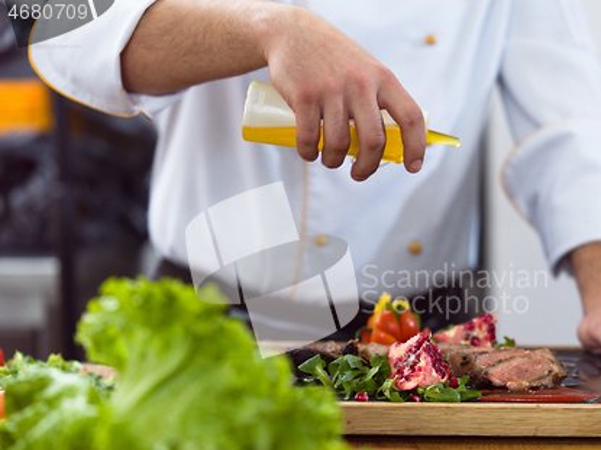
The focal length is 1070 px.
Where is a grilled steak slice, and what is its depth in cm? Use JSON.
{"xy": [504, 366], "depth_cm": 104.5}
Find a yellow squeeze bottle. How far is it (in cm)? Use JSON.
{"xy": [283, 125], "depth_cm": 98.3}
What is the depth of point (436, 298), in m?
1.391
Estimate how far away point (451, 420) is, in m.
0.957
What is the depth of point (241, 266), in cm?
131.4
